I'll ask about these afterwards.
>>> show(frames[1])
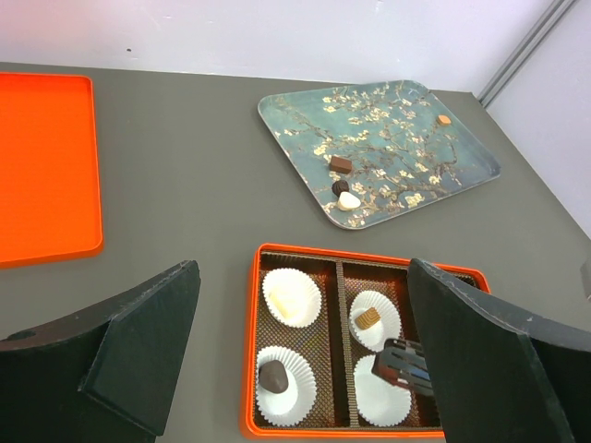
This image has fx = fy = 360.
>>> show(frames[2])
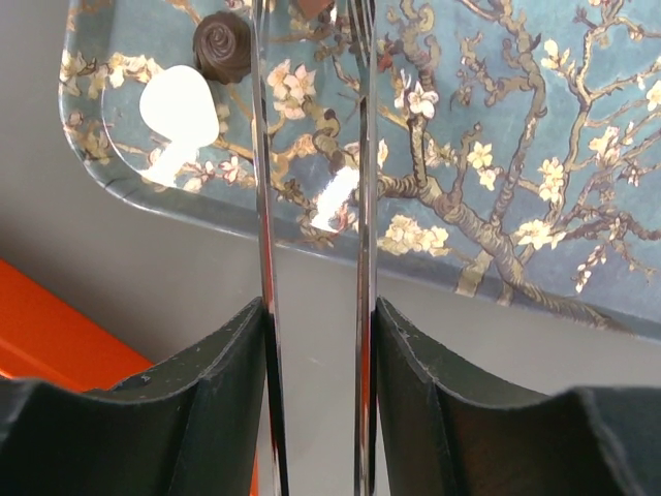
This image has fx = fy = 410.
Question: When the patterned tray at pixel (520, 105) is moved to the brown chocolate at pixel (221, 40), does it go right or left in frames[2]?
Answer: left

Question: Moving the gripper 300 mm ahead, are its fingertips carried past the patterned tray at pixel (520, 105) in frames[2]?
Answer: yes

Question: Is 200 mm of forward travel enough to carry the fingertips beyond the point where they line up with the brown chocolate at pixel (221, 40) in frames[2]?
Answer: yes

